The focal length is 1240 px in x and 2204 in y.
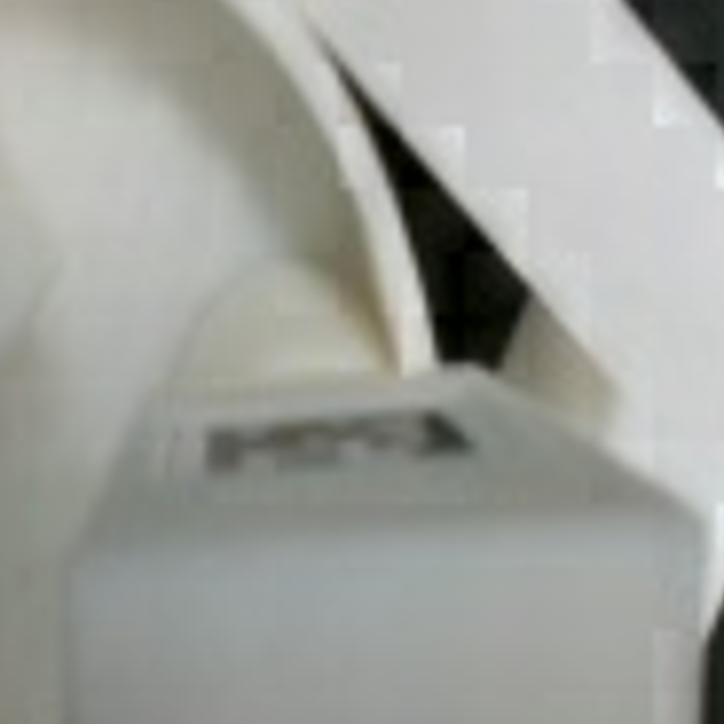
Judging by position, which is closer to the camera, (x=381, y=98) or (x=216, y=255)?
(x=381, y=98)

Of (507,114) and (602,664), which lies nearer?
(602,664)

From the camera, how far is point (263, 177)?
0.157 meters

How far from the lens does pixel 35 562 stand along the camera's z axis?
0.533 ft

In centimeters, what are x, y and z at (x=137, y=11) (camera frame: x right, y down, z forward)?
(-2.7, -2.4, 14.8)

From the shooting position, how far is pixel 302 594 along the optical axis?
6.9 centimetres

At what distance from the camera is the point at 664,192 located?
0.147 meters

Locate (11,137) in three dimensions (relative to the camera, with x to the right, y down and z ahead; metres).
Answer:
(-0.043, -0.016, 0.151)

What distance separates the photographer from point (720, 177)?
148 millimetres

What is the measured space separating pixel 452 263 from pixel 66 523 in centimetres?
5.6

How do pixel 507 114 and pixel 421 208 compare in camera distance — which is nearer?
pixel 507 114

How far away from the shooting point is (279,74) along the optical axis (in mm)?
145

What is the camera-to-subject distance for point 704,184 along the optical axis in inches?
5.83

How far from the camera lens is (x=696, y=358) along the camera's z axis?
152mm

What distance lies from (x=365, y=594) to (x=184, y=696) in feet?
0.035

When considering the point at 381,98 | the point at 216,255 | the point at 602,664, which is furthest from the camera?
the point at 216,255

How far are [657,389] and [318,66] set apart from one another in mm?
48

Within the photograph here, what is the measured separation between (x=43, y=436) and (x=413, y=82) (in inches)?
2.22

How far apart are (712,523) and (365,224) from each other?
0.049 meters

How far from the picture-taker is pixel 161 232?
0.158 meters

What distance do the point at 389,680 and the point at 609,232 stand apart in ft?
0.273

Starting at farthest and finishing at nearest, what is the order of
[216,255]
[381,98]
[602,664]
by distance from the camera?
[216,255], [381,98], [602,664]

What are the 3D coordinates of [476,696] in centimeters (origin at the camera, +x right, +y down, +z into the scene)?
(0.6, 1.1, 7.1)
